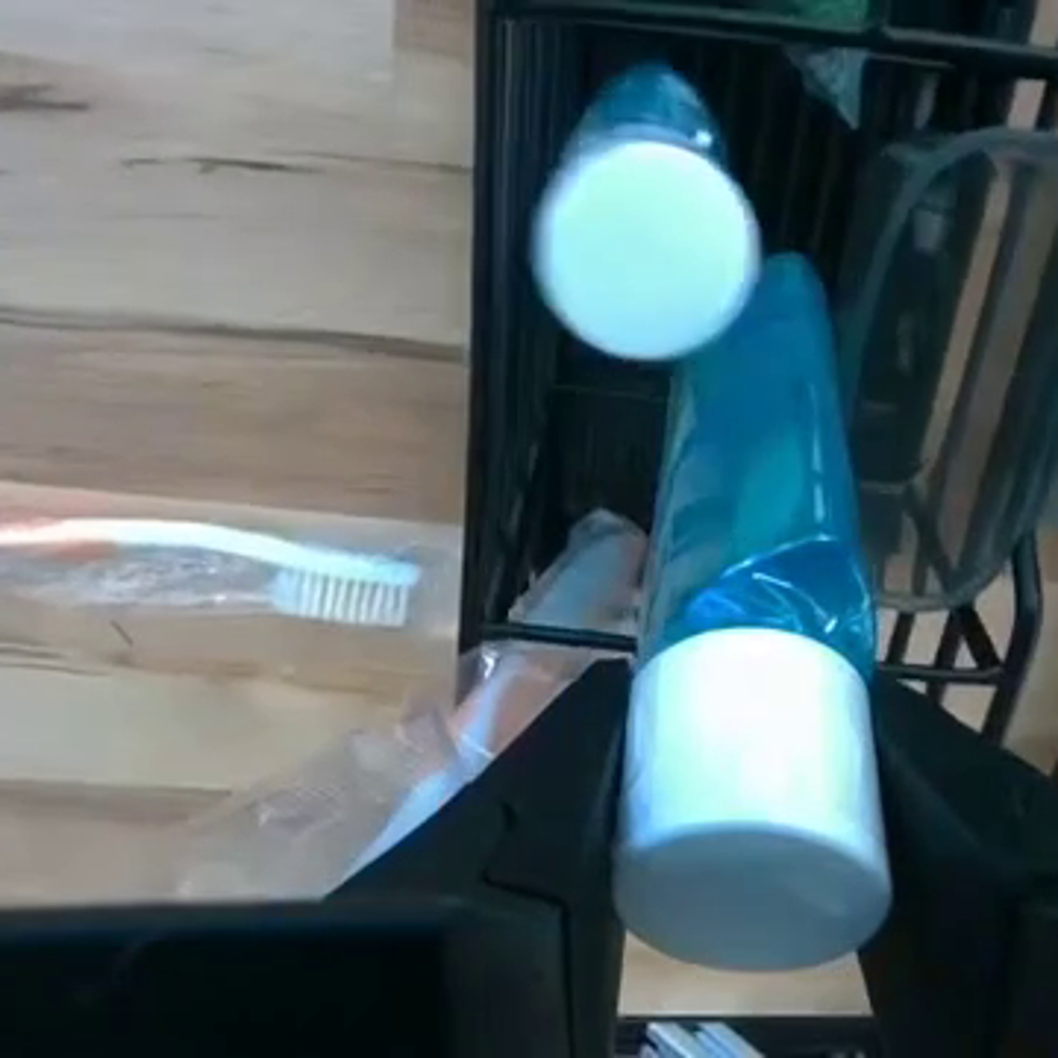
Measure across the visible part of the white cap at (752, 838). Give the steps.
Real span ≈ 2.9 cm
Opposite edges: (752, 630), (752, 968)
Apparent span = 968 - 630 = 338 px
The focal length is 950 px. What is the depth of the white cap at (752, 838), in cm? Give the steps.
Depth = focal length × real span / apparent span = 950 × 2.9 / 338 = 8.2 cm
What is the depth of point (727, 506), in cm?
10.5
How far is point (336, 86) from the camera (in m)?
0.174
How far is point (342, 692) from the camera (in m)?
0.240
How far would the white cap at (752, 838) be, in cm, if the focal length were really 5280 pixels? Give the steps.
Depth = focal length × real span / apparent span = 5280 × 2.9 / 338 = 45.3 cm
